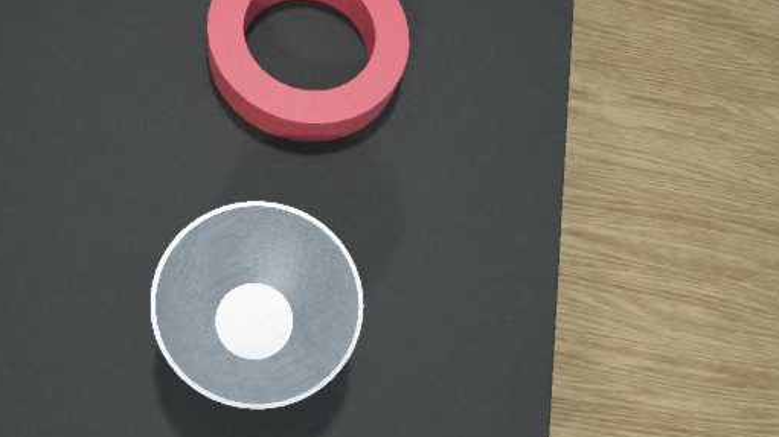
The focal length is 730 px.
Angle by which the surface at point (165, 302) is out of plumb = 21 degrees
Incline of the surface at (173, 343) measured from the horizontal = 68 degrees
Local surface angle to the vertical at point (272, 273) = 38 degrees
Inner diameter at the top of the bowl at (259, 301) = 9.5 cm
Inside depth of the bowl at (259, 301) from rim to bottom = 4.8 cm
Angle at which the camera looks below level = 67 degrees
